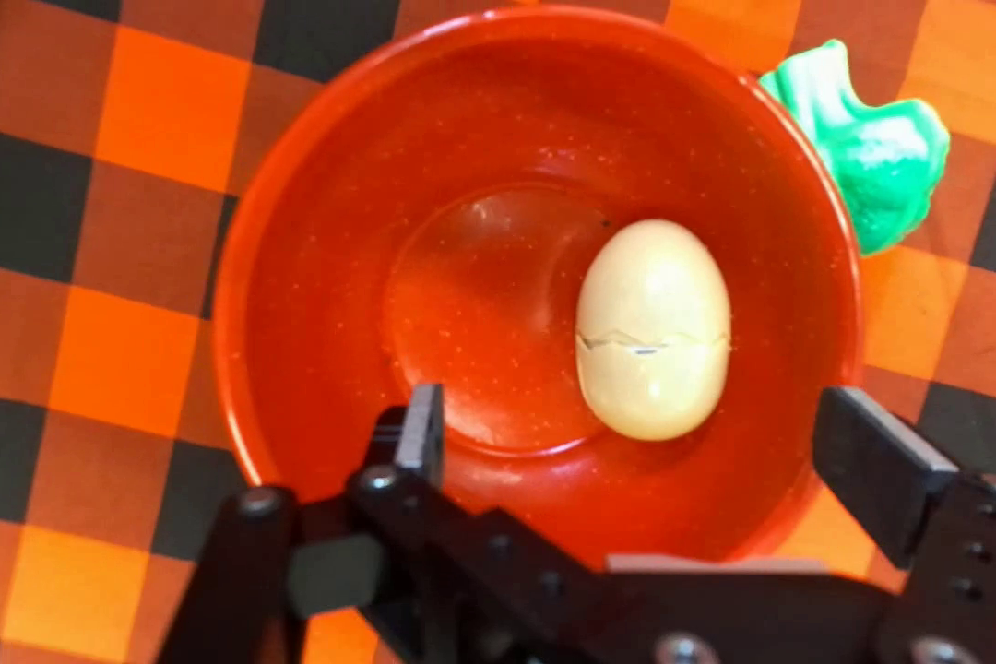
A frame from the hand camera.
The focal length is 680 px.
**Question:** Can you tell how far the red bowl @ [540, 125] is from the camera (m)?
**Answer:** Maybe 0.192 meters.

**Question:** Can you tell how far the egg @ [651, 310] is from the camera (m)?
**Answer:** Maybe 0.186 meters.

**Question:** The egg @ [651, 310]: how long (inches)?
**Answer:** 2.5 inches or so.

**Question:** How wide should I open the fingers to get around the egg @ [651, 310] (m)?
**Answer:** Around 0.043 meters across.

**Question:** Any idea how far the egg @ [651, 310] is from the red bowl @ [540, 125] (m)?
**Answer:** It comes to 0.061 meters.

